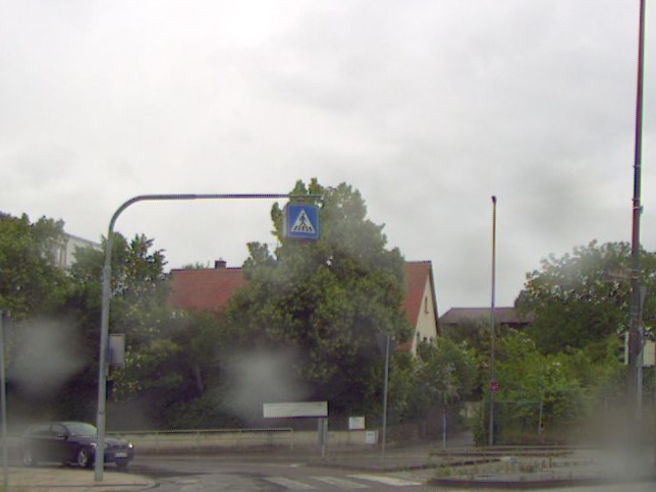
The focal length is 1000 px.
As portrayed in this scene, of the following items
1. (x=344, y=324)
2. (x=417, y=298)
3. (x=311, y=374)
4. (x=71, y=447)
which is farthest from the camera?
(x=417, y=298)

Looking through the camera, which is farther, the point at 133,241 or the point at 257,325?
the point at 133,241

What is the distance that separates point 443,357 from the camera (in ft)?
167

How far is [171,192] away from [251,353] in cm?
2400

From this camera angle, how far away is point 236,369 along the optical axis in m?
46.1

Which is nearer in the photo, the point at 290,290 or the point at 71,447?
the point at 71,447

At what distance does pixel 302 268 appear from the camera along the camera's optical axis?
141ft

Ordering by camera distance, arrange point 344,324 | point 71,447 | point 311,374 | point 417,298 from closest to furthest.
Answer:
point 71,447 < point 344,324 < point 311,374 < point 417,298

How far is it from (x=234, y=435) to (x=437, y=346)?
447 inches

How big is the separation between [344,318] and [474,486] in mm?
26764

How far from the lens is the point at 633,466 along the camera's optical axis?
19.1 metres

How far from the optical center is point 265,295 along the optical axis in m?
42.8

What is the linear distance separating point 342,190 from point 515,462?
26.6 meters

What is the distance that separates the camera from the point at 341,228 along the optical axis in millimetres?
43827

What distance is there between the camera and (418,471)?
1987 cm

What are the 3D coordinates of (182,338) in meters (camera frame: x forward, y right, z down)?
(50.92, -7.49, 4.55)

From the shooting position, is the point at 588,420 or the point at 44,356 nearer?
the point at 588,420

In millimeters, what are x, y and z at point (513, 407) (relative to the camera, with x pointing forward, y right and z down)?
(43651, 7947, 6715)

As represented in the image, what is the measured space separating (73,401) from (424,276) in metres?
27.6

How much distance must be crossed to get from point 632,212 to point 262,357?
84.9 feet

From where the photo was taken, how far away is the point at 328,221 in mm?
44277

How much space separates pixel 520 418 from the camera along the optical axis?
143 feet

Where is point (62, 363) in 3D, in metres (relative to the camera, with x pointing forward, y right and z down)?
(46.85, -12.73, 5.30)
